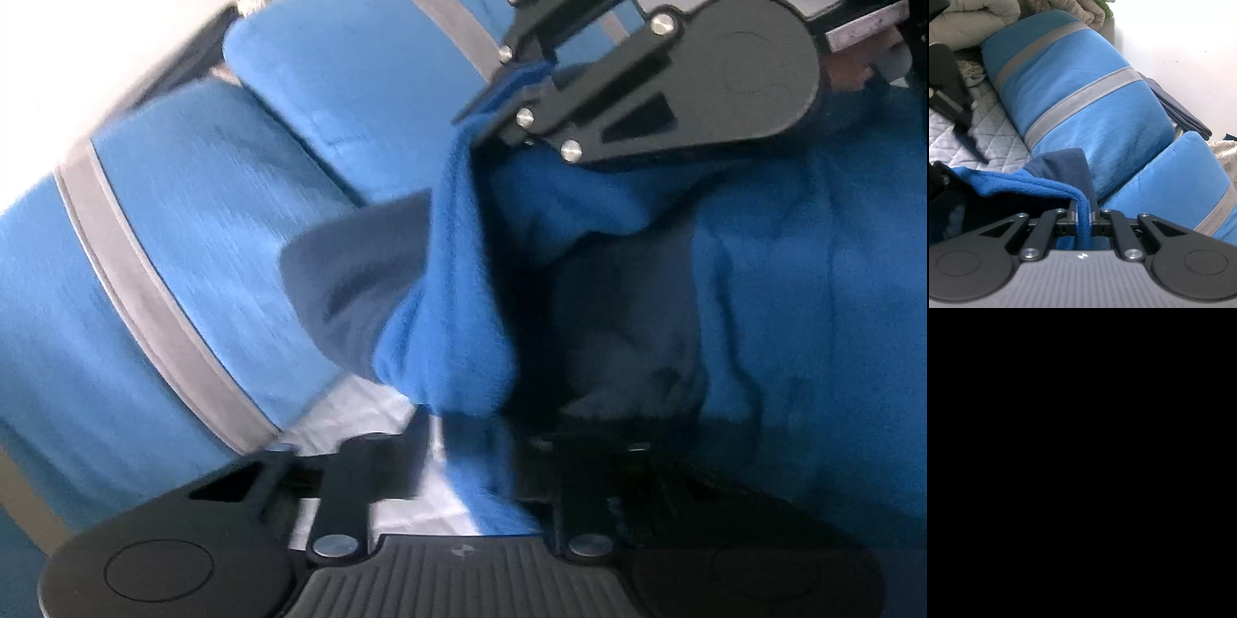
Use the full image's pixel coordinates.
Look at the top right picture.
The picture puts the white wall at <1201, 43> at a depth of 52.3 cm.
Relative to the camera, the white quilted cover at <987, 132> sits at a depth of 31.5 cm.
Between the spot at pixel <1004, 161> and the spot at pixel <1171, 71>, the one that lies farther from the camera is the spot at pixel <1171, 71>.
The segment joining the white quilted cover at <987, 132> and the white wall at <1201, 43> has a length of 87.7 cm.
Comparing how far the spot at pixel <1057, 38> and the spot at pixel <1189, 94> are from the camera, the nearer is the spot at pixel <1057, 38>.
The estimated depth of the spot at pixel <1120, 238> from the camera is 6.7 cm.
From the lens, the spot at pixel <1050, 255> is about 5.5 cm away.
